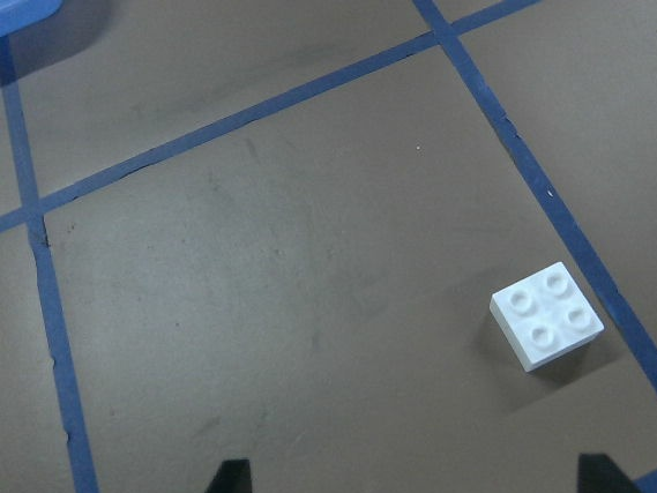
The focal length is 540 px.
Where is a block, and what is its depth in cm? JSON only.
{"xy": [545, 316], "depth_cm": 21.0}
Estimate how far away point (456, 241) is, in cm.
24.9
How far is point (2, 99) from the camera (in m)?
0.32
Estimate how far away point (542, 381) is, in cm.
22.2
